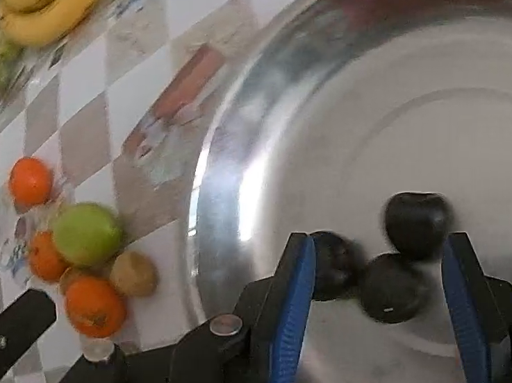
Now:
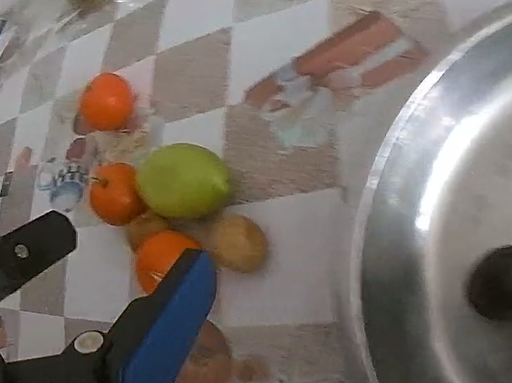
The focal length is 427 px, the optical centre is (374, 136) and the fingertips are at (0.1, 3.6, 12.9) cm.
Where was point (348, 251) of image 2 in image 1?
[184, 268]
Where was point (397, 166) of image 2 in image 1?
[214, 188]
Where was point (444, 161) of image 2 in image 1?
[258, 170]
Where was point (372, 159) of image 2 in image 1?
[192, 188]
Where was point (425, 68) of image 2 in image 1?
[226, 91]
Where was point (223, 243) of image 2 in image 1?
[119, 278]
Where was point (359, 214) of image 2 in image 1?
[189, 238]
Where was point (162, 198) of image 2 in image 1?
[73, 252]
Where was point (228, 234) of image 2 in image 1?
[120, 269]
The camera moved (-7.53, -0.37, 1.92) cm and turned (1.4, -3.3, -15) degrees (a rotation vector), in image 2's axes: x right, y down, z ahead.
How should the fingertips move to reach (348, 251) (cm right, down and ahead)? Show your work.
Match in image 1: (184, 268)
Lens distortion: too large to triangulate
Estimated depth ~ 15.0 cm
Right of the camera = (x - centre x) * depth / focal length = (348 - 374) * 15.0 / 427 = -0.9 cm
Down from the camera = (y - centre y) * depth / focal length = (251 - 136) * 15.0 / 427 = 4.0 cm
From the fingertips = (right, down, depth) - fingertips = (-0.9, 4.0, 15.0) - (0.1, 3.6, 12.9) = (-1.0, 0.4, 2.1) cm
Is that point where the fingertips would close? no
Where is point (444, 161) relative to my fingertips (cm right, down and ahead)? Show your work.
Match in image 1: (258, 170)
Lens distortion: small
Corrected for the turn = (258, 170) rotated by (-1.4, 3.3, 15) degrees = (278, 152)
Disparity in x = 278 - 444 = -166 px
Pixels from centre = 278 - 374 = -96 px
Depth = (focal length * move right - pixels from centre * move ahead) / disparity = (427 * (-7.53) - (-96) * 1.92) / (-166) = (-3215.31 - (-184.32)) / (-166) = -3030.99 / (-166) = 18.3 cm
Right of the camera = (x - centre x) * depth / focal length = (444 - 374) * 18.3 / 427 = 3.0 cm
Down from the camera = (y - centre y) * depth / focal length = (161 - 136) * 18.3 / 427 = 1.1 cm
From the fingertips = (right, down, depth) - fingertips = (3.0, 1.1, 18.3) - (0.1, 3.6, 12.9) = (2.9, -2.5, 5.4) cm
Is that point where the fingertips would close? no
